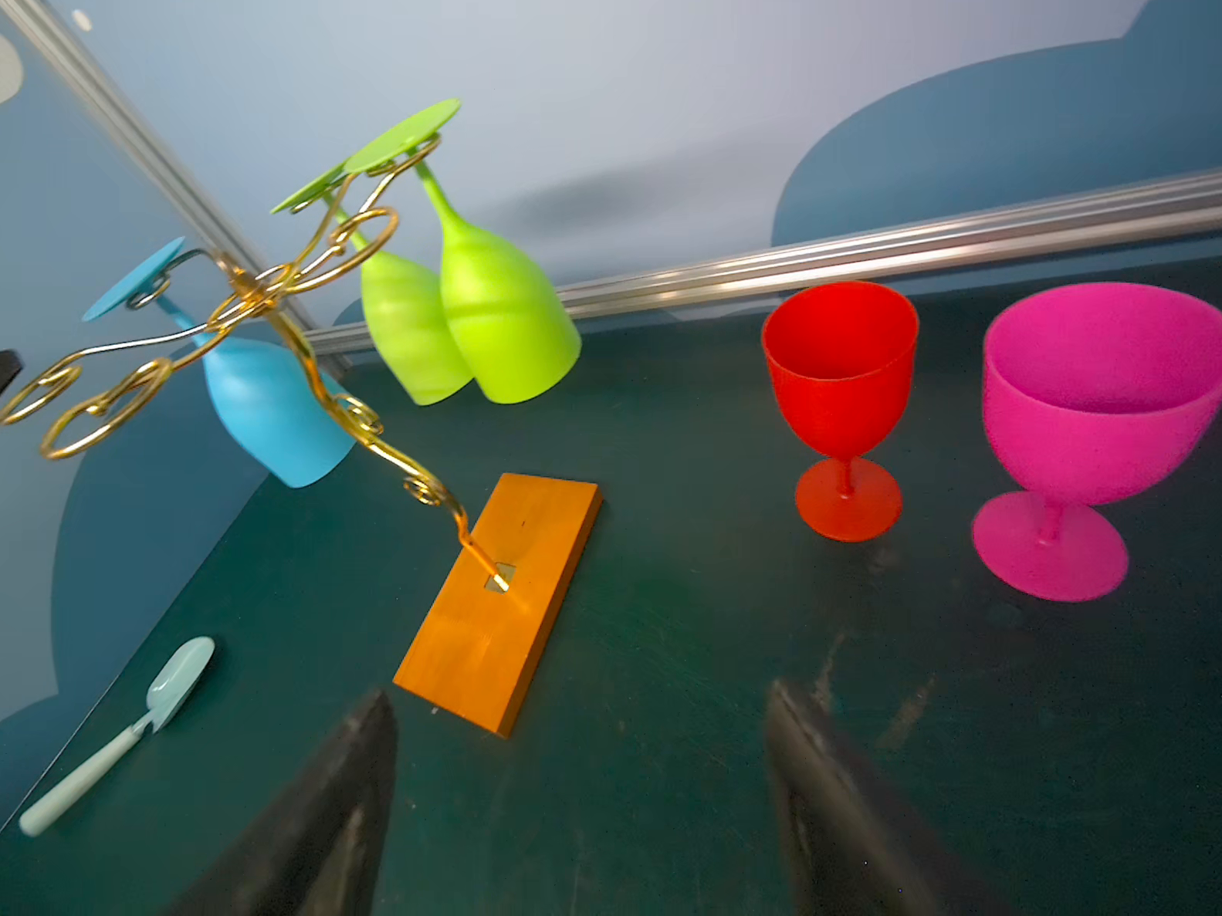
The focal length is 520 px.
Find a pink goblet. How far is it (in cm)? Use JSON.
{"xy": [1113, 367], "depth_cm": 27.0}
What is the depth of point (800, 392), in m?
0.304
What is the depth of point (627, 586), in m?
0.440
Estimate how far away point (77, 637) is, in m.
0.664
